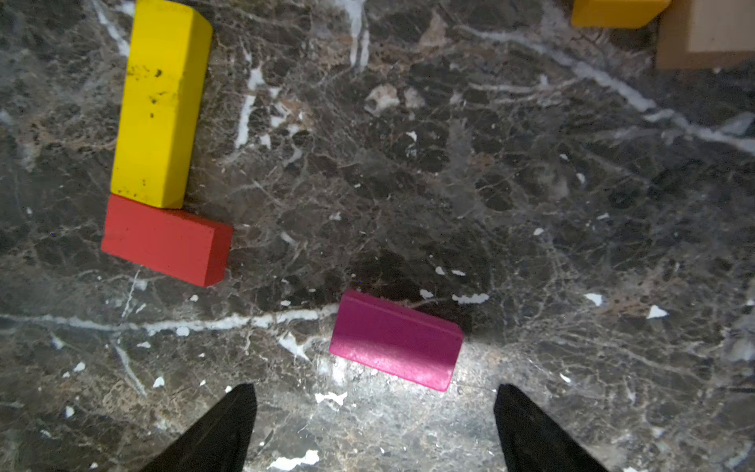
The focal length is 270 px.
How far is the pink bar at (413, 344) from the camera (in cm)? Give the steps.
True size ≈ 6.0 cm
Edge pixels: (336, 318), (457, 360)
Apparent size = √((457 - 336)² + (360 - 318)²) = 128 px
Depth = focal length × true size / apparent size = 270 × 6.0 / 128 = 12.7 cm
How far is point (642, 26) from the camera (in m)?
0.116
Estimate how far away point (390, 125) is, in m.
0.132
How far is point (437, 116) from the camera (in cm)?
12.9
